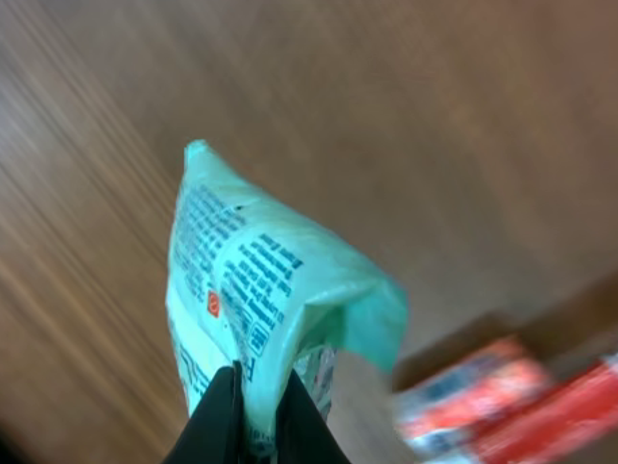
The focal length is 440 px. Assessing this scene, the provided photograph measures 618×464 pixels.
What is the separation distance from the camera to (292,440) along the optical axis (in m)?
0.064

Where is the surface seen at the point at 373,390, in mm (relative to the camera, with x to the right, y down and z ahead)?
(37, 93, 265)

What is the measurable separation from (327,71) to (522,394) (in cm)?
18.9

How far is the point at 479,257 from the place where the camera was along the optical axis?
0.237 meters

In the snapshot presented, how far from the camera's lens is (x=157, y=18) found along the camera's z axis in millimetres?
201

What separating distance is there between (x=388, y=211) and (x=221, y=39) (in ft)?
0.388

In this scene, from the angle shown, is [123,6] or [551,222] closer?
[123,6]

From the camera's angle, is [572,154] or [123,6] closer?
[123,6]

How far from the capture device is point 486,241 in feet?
0.769

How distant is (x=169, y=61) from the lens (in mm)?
207

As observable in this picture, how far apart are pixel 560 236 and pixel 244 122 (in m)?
0.168

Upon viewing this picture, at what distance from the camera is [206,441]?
0.061 m

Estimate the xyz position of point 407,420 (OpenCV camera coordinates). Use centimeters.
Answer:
(5.2, 10.2, 24.5)

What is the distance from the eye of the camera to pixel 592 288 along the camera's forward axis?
242 millimetres

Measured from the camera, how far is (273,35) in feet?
0.667

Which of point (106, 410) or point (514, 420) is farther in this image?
point (106, 410)

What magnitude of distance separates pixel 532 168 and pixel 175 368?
0.739 feet

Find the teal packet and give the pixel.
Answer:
(250, 283)
